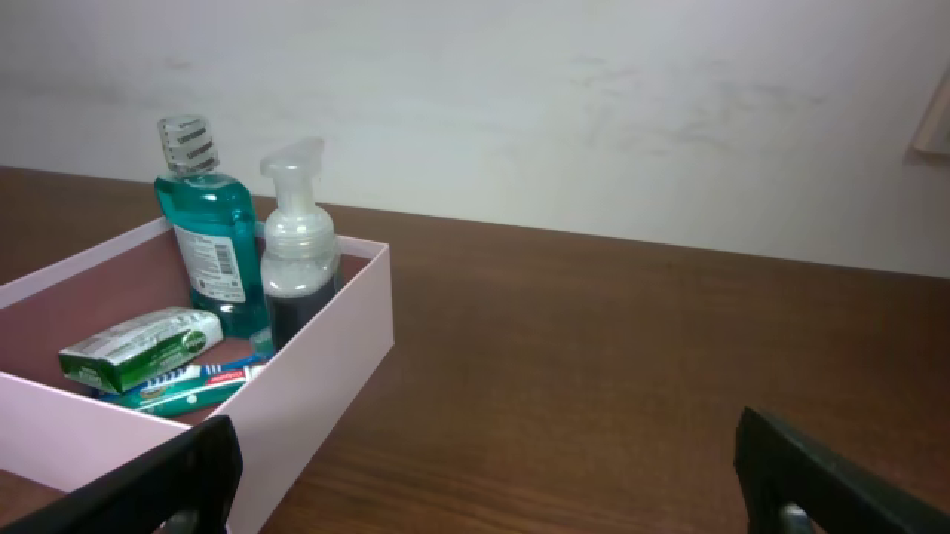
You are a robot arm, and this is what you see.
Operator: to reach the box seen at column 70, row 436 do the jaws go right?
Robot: No.
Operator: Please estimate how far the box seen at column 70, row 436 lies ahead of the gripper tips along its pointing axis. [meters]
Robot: 0.102 m.
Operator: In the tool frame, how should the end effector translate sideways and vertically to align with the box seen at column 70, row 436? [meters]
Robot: Left by 0.194 m, down by 0.099 m.
